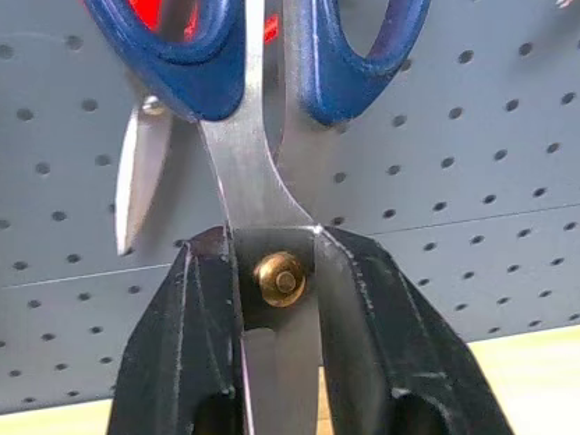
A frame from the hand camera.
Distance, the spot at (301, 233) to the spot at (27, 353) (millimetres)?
About 238 mm
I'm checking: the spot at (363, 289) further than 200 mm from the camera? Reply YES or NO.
NO
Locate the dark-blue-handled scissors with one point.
(264, 18)
